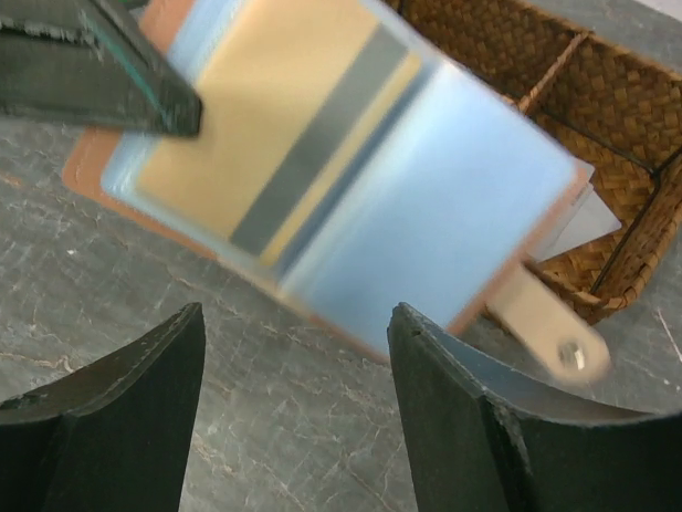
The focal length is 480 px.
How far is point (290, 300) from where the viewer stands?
0.578 ft

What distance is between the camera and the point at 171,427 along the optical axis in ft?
0.35

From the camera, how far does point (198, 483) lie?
0.27 m

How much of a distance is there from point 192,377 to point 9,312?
0.861ft

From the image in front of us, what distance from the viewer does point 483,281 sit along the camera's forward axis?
17.7cm

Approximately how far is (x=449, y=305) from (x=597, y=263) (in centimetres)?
22.1

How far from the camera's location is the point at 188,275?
0.33 metres

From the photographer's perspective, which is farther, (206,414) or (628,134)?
(628,134)

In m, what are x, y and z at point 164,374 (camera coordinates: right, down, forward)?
(-0.038, 0.025, 0.099)

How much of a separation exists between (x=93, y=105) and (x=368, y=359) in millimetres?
227

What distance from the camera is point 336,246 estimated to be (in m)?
0.17

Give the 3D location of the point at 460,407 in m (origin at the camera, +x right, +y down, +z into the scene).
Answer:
(0.020, 0.026, 0.084)

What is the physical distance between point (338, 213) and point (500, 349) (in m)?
0.20

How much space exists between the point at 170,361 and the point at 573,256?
32.0 centimetres

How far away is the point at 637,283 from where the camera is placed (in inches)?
10.15

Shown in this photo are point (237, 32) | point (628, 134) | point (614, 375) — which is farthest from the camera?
point (628, 134)

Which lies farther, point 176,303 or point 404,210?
point 176,303

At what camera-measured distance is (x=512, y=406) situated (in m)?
0.07

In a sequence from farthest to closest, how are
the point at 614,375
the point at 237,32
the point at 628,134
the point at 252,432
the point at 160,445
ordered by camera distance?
the point at 628,134, the point at 614,375, the point at 252,432, the point at 237,32, the point at 160,445

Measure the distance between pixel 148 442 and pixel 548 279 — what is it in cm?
22.4

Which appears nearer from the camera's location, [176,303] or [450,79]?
[450,79]

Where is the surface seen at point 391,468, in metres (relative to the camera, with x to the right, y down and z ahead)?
(0.029, 0.124, 0.282)

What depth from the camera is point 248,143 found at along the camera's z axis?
154 millimetres
